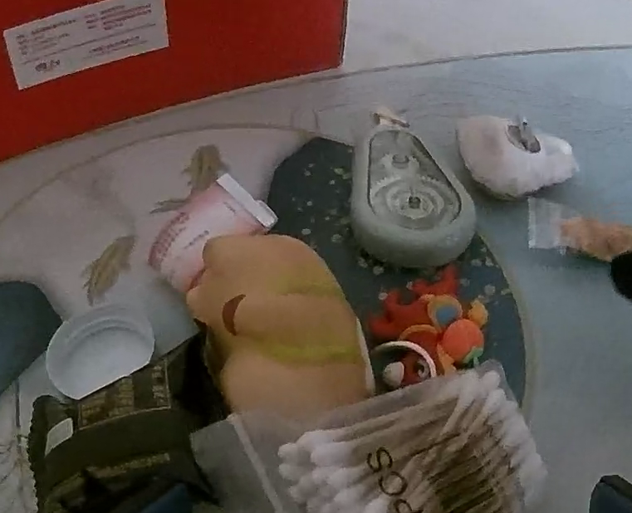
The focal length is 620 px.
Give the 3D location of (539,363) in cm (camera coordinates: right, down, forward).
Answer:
(8.0, 3.8, 21.2)

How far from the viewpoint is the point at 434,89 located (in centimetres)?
34.3

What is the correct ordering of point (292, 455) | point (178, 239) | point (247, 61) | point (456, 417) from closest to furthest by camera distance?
point (292, 455) < point (456, 417) < point (178, 239) < point (247, 61)

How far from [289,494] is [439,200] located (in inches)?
5.94

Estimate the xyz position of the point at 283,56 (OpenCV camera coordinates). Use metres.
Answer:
(-0.020, -0.112, 0.337)

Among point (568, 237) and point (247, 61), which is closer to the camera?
point (568, 237)

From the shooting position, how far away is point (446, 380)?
16.9 cm

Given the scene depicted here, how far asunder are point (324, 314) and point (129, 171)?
16.2 centimetres

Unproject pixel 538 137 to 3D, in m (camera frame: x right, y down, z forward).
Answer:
(0.101, -0.057, 0.273)

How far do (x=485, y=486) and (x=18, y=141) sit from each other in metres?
0.281

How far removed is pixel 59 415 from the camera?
0.169 m

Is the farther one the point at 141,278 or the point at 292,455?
the point at 141,278

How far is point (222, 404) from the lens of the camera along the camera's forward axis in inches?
6.53

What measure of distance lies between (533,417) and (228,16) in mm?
240

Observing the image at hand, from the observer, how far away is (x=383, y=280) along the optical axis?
0.240 metres

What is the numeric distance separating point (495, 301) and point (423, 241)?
3.7 centimetres

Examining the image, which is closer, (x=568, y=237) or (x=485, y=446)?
(x=485, y=446)

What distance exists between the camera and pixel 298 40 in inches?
13.07

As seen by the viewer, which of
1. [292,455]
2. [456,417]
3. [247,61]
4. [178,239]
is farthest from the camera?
[247,61]

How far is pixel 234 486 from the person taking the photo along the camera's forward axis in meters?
0.137

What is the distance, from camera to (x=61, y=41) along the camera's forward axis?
0.273 metres

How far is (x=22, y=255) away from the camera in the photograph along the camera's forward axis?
25.5cm

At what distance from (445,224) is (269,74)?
0.507 ft
